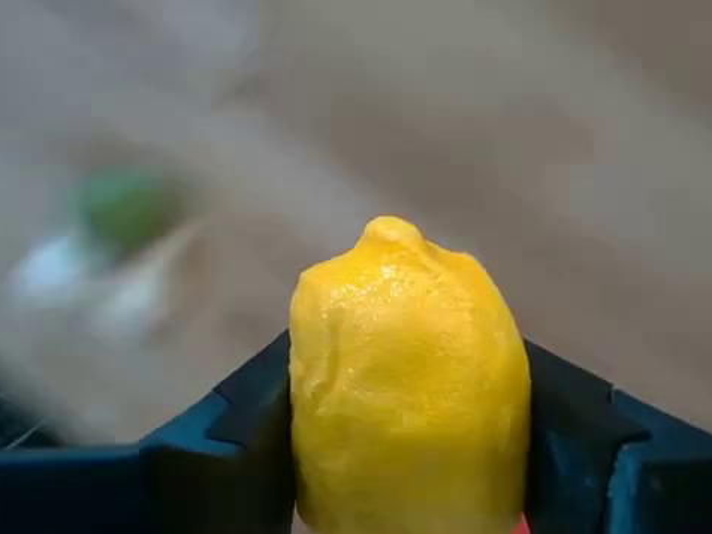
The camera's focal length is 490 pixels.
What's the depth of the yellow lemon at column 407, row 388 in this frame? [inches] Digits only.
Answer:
2.8
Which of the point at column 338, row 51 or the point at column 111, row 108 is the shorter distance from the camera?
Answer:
point at column 338, row 51
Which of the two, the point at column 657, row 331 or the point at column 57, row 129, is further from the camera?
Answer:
point at column 57, row 129
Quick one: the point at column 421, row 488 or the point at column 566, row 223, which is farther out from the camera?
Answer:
point at column 566, row 223
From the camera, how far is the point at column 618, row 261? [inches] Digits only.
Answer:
8.5
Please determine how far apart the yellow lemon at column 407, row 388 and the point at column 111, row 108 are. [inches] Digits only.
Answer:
10.8
